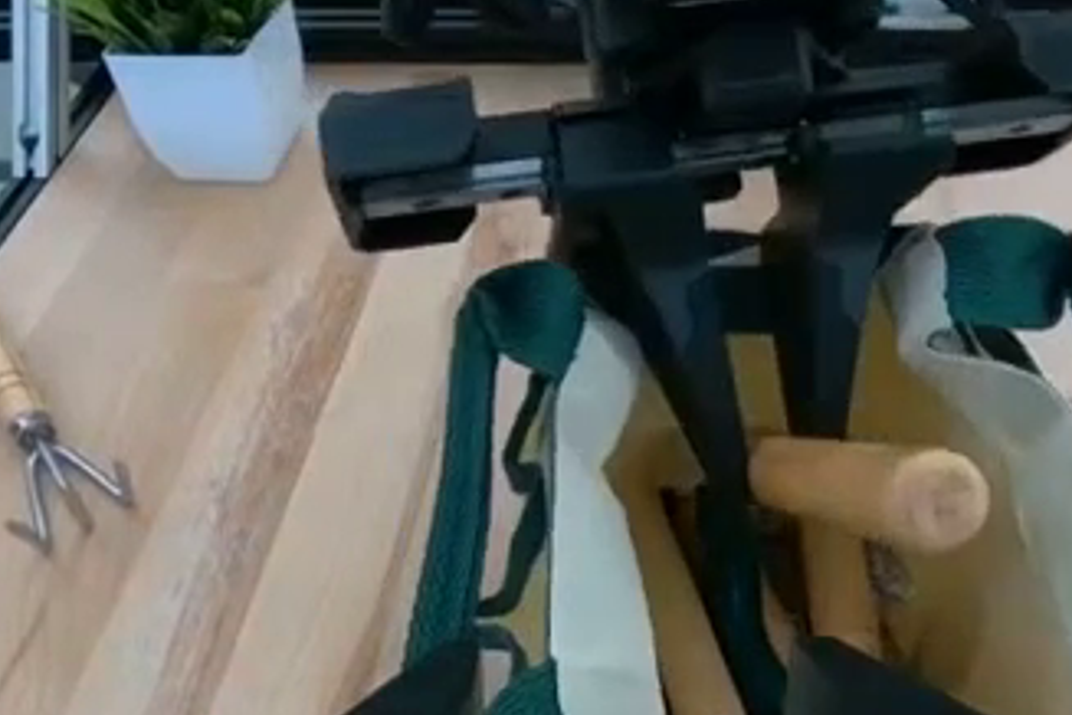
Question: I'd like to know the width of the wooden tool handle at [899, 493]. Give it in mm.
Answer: 17 mm

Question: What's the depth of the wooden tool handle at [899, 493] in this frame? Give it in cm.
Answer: 18.3 cm

